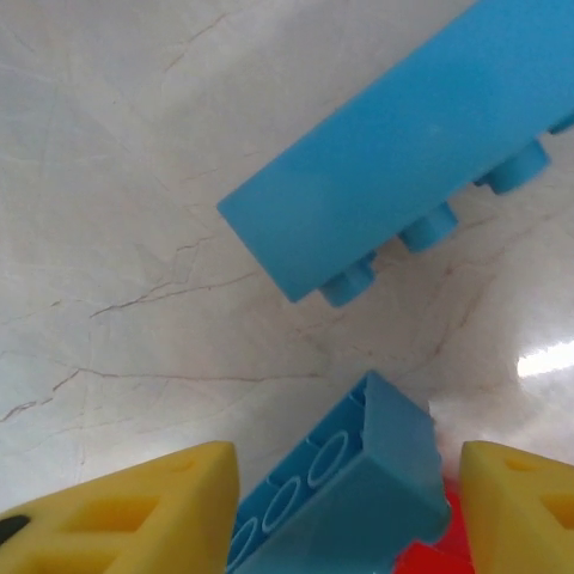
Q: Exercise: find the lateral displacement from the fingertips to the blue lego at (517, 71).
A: Right by 0.9 inches
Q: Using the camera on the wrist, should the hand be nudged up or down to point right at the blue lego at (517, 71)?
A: Up
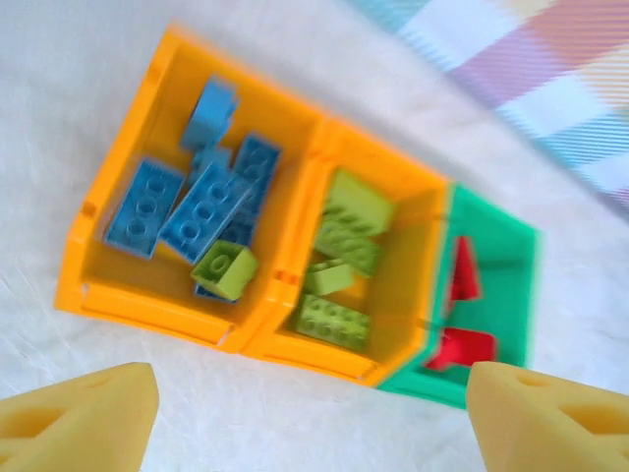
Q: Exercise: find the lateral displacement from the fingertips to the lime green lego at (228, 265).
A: Left by 2.1 inches
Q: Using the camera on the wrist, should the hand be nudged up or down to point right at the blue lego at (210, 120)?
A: Up
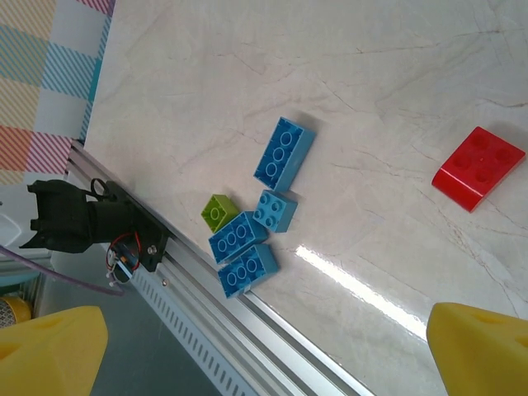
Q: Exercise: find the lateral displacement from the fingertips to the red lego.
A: Right by 5.5 inches
